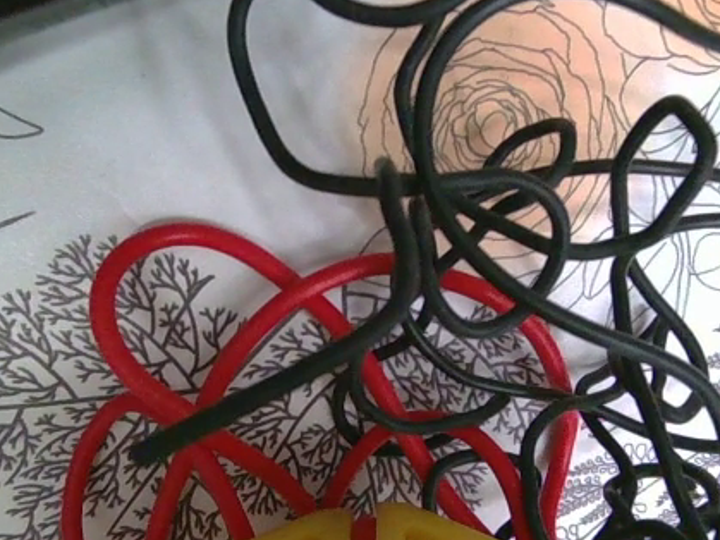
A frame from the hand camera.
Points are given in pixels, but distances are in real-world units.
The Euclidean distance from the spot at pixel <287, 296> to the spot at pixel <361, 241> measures 0.013 m.
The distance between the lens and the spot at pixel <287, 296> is 0.089 m.
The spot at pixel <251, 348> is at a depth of 0.090 m.
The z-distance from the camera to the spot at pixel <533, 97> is 0.094 m.
